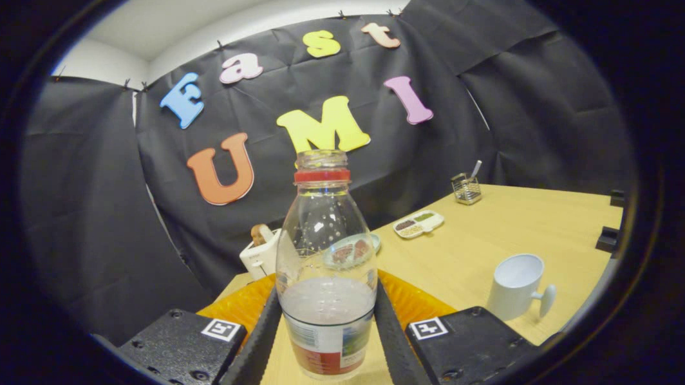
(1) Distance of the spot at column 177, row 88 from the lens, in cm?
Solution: 73.0
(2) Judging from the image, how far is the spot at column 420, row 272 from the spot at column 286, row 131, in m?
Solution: 0.760
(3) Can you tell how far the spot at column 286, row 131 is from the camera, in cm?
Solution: 82.1
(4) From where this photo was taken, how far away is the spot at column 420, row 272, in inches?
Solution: 15.4
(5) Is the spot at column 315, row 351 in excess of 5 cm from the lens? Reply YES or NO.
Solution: YES
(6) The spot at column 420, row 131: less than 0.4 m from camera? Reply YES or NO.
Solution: NO
